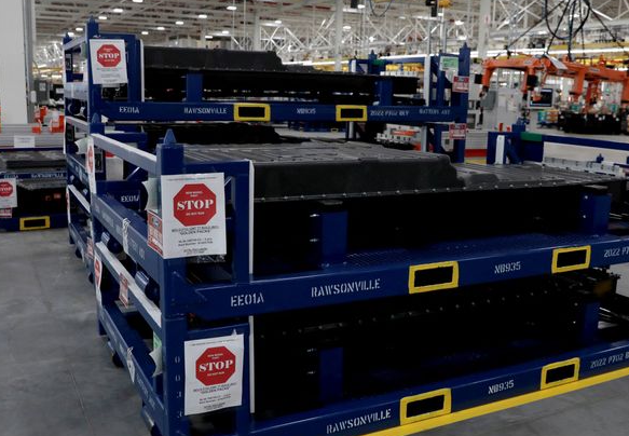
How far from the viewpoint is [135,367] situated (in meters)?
3.23

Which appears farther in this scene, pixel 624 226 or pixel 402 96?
pixel 402 96

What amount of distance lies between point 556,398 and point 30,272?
4.71 metres

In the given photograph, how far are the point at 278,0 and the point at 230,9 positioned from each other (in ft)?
12.7

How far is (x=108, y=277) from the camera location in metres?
4.18

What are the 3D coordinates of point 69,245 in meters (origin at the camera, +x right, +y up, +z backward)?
(-2.67, -0.30, -7.12)

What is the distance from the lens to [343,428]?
303cm

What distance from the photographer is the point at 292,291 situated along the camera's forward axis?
275cm

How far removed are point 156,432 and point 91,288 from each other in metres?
2.84

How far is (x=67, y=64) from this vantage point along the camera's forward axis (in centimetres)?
627

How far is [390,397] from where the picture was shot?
3167 mm

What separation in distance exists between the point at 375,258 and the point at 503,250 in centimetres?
71

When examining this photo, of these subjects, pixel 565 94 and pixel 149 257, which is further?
pixel 565 94

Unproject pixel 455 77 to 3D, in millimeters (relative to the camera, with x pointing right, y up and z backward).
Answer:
(1322, 1317, -5875)

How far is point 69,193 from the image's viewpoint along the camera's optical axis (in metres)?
6.73

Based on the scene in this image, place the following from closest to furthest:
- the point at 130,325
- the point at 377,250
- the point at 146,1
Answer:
1. the point at 377,250
2. the point at 130,325
3. the point at 146,1

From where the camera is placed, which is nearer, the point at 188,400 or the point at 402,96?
the point at 188,400

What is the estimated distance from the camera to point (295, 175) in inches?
114

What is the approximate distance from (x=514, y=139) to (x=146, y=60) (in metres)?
3.01

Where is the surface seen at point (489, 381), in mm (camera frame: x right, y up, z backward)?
(937, -876, -3363)

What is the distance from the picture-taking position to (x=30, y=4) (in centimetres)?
1074

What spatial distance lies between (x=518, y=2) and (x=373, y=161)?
1743 cm

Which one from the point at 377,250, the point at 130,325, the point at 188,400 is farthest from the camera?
the point at 130,325
